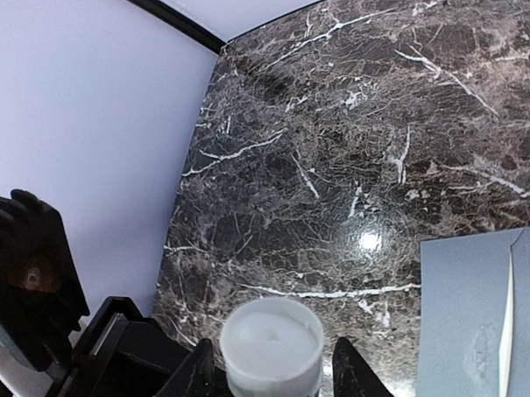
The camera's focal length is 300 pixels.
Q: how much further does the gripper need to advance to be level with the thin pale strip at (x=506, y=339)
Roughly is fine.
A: I'd say 6 centimetres.
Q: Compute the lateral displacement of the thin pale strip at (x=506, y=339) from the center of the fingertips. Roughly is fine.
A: About 21 centimetres to the right.
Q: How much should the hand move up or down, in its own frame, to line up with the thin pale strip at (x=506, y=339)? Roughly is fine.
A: You'd move 11 centimetres down.
